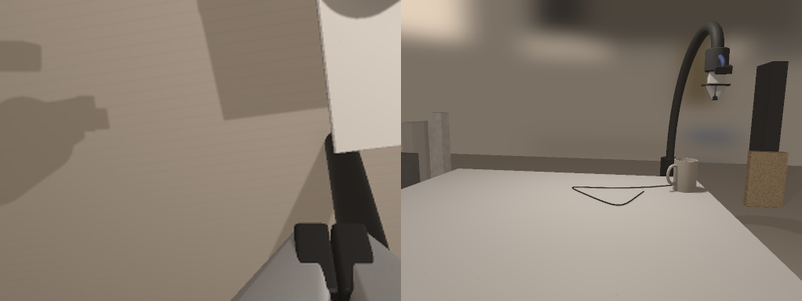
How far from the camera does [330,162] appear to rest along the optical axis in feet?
3.239

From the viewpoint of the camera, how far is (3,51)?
3.921ft

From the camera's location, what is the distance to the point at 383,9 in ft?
1.052

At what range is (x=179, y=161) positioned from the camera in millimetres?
1244

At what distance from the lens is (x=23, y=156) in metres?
1.349

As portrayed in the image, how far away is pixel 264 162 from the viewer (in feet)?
3.895

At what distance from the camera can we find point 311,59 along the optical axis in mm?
1013
